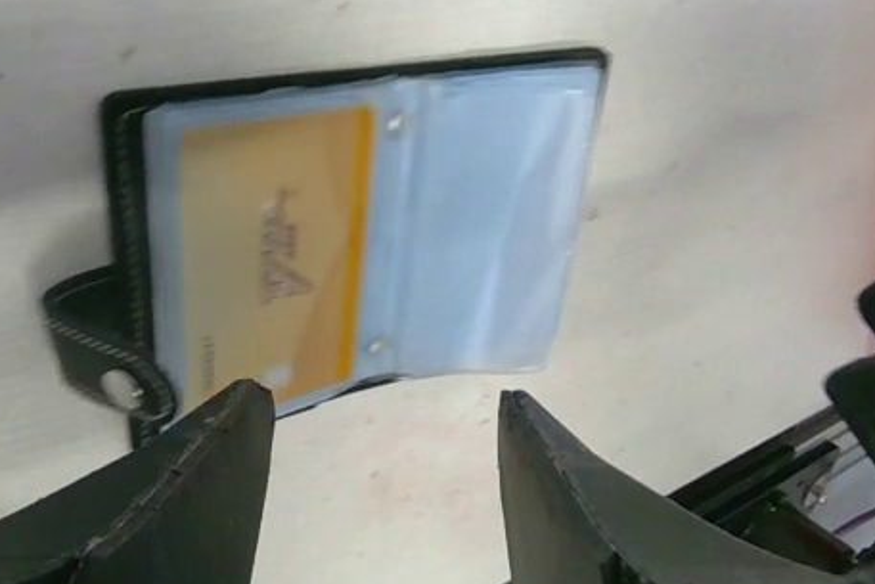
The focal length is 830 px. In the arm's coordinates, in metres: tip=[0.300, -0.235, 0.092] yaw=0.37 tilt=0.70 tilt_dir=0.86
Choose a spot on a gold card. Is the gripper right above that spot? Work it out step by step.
Gold card: pixel (274, 173)
Spot straight below the gripper: (201, 239)
Gap right in the image ≈ 0.020 m
Gap up in the image ≈ 0.013 m
Image right, in the arm's axes = (cos(yaw), sin(yaw)) = (cos(0.37), sin(0.37)) = (0.932, 0.362)
Image up, in the arm's axes = (-sin(yaw), cos(yaw)) = (-0.362, 0.932)
Move = gap right * image right + gap up * image up = 0.020 * (0.932, 0.362) + 0.013 * (-0.362, 0.932) = (0.014, 0.019) m
Target = tip + move = (0.300, -0.235) + (0.014, 0.019) = (0.314, -0.216) m
Distance to move = sqrt(0.014^2 + 0.019^2) = 0.024 m
Lined up (within 0.02 m)? 0.024 >= 0.02, so no
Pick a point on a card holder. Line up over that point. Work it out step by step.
Card holder: pixel (349, 203)
Spot straight below the gripper: (201, 239)
Gap right in the image ≈ 0.041 m
Gap up in the image ≈ -0.002 m
Image right, in the arm's axes = (cos(yaw), sin(yaw)) = (cos(0.37), sin(0.37)) = (0.932, 0.362)
Image up, in the arm's axes = (-sin(yaw), cos(yaw)) = (-0.362, 0.932)
Move = gap right * image right + gap up * image up = 0.041 * (0.932, 0.362) + (-0.002) * (-0.362, 0.932) = (0.039, 0.013) m
Target = tip + move = (0.300, -0.235) + (0.039, 0.013) = (0.339, -0.222) m
Distance to move = sqrt(0.039^2 + 0.013^2) = 0.041 m
Lined up before the move (within 0.02 m)? 0.041 >= 0.02, so no
